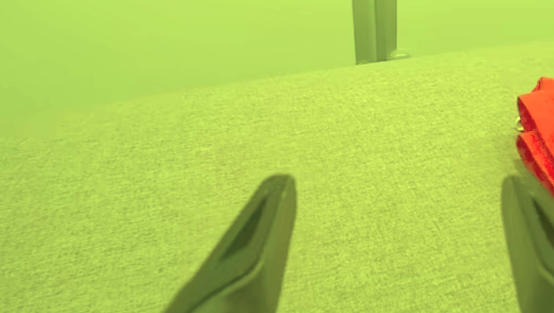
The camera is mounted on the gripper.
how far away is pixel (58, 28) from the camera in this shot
About 69.2 centimetres.

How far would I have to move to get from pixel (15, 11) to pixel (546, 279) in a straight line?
About 71.8 centimetres.

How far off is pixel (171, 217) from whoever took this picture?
About 27.8 centimetres.

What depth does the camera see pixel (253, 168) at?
About 30.5 centimetres.

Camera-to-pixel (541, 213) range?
About 8.9 centimetres.

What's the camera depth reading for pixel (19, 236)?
About 28.5 centimetres.

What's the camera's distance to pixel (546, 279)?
About 7.7 centimetres.

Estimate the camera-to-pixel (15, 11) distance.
About 67.7 centimetres.

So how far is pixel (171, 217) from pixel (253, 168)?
About 5.3 centimetres.

